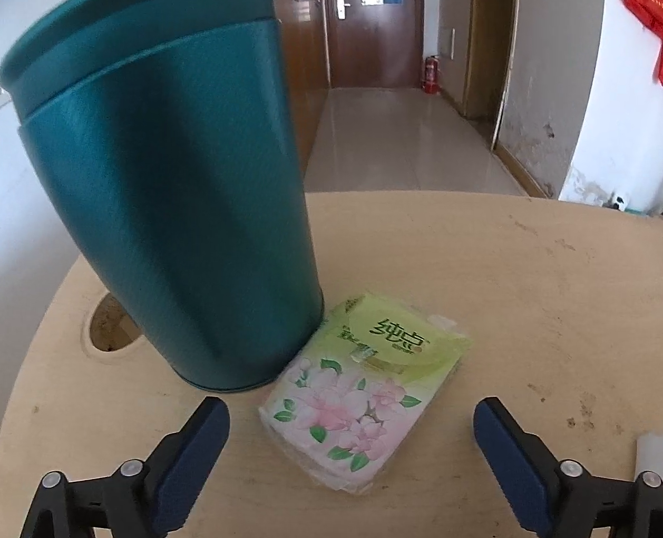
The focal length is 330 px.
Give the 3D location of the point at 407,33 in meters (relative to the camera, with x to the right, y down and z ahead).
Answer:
(0.742, -2.562, 2.728)

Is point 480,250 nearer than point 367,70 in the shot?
Yes

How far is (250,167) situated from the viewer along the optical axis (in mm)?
79

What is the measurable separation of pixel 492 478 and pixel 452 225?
0.475ft

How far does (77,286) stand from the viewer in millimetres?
188

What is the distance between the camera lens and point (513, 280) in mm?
155

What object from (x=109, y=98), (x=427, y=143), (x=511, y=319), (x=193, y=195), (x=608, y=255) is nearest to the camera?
(x=109, y=98)

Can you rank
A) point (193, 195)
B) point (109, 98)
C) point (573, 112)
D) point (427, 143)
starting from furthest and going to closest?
point (427, 143) → point (573, 112) → point (193, 195) → point (109, 98)

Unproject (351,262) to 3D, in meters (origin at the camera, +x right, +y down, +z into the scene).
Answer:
(0.011, -0.004, 0.173)

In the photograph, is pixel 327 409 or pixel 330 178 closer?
pixel 327 409

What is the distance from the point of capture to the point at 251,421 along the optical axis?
0.116 metres

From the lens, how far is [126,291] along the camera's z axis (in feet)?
0.279

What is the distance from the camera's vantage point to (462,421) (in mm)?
107

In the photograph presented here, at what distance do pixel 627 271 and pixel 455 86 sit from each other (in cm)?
308.4

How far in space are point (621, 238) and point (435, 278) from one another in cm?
17.5

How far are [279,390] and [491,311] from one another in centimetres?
10.5

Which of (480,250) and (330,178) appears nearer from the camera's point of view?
(480,250)

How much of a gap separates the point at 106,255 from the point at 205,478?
0.073m

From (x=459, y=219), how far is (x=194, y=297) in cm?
16.4

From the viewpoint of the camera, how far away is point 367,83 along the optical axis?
319.6cm

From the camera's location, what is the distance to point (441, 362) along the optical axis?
0.110 meters

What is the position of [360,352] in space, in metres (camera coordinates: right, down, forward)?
(0.010, 0.030, 0.115)

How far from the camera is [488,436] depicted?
8.6cm
